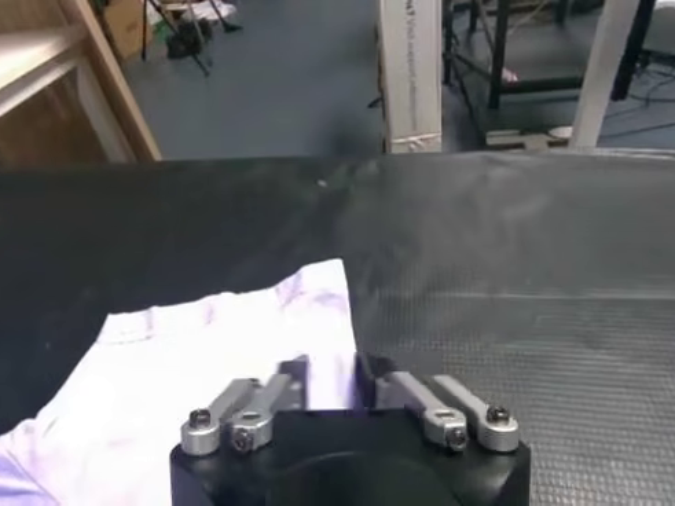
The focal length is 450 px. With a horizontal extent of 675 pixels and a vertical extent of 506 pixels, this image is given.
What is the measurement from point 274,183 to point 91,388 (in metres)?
0.20

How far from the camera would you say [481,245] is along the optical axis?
28.1cm

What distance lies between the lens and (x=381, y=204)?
324mm

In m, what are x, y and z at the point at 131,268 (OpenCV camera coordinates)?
(-0.144, 0.011, 0.307)

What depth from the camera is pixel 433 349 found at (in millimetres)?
231

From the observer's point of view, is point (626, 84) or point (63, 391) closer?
point (63, 391)

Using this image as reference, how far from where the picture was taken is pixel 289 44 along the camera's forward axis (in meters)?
3.11

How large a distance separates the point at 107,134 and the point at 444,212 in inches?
40.21

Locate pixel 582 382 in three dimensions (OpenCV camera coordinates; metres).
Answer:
(0.111, 0.059, 0.209)

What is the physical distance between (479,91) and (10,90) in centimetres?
192.1

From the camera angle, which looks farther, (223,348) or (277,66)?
(277,66)

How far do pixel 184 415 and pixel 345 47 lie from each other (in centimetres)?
302.8

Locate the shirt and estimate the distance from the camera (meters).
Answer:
[200,371], 0.253 meters

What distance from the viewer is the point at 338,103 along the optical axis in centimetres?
234.2

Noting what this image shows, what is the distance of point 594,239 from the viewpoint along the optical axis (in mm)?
272

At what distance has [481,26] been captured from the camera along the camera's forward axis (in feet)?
9.12

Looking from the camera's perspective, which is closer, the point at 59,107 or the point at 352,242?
the point at 352,242

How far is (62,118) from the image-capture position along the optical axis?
1.04 m
